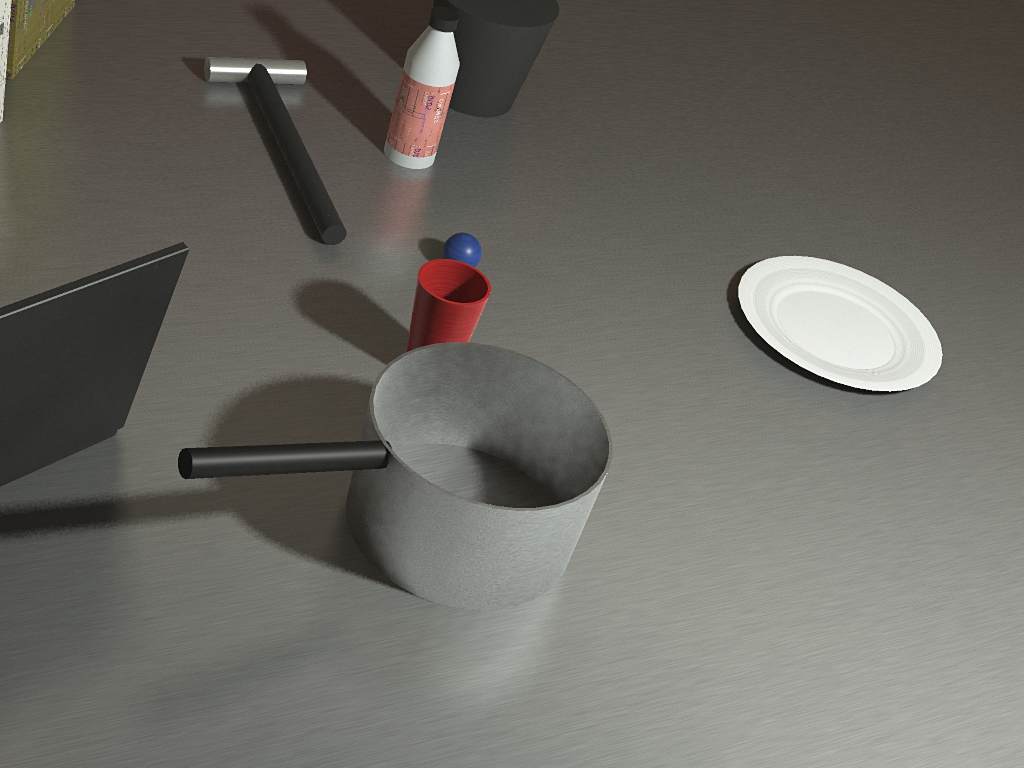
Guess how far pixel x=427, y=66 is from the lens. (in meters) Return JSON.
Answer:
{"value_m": 1.73}
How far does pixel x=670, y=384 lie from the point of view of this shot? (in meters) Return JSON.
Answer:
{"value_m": 1.62}
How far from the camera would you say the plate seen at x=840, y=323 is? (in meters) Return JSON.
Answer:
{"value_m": 1.78}
